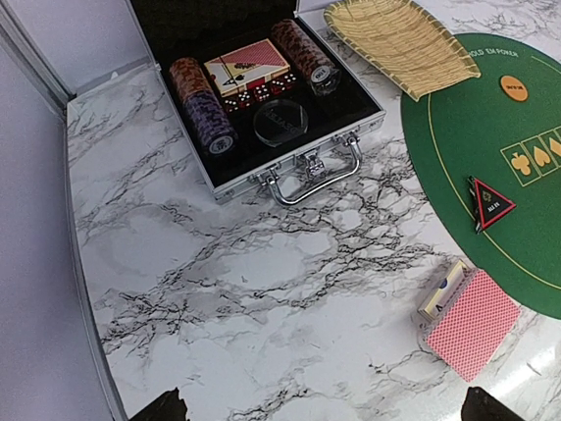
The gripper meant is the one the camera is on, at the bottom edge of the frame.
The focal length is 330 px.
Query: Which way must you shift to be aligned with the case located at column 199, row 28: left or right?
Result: Left.
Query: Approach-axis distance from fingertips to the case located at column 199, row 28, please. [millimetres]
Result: About 347 millimetres.
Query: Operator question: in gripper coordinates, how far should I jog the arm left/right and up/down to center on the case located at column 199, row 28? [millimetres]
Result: Left: 150 millimetres; up: 186 millimetres.
